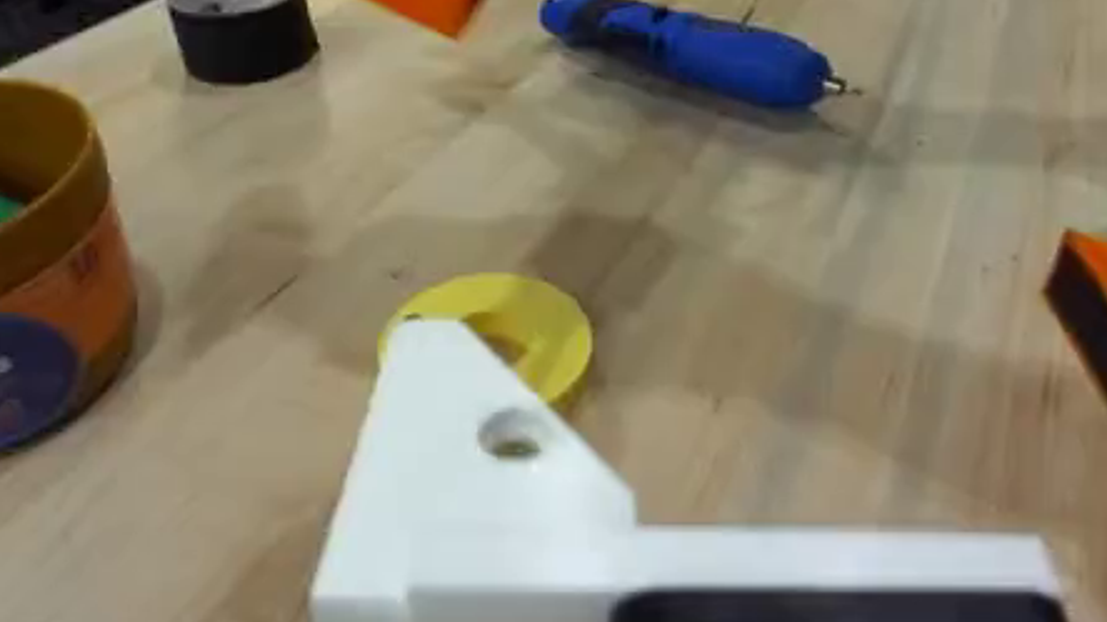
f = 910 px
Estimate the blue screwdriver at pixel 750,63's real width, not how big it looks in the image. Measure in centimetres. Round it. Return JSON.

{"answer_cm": 4}

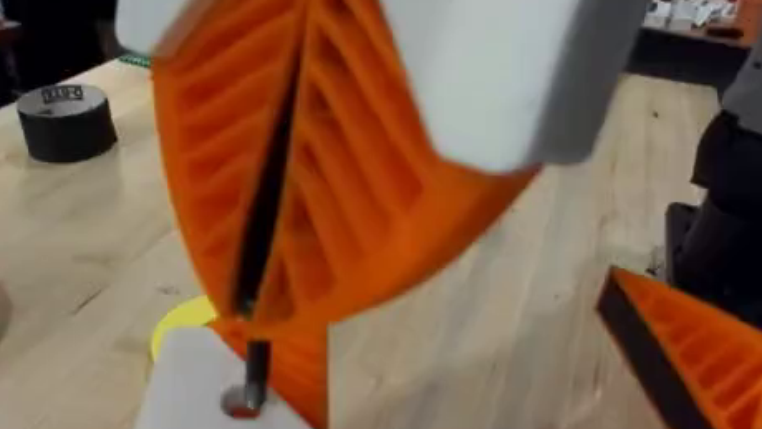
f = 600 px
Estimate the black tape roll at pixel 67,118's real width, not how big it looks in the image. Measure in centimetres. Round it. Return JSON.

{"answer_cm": 8}

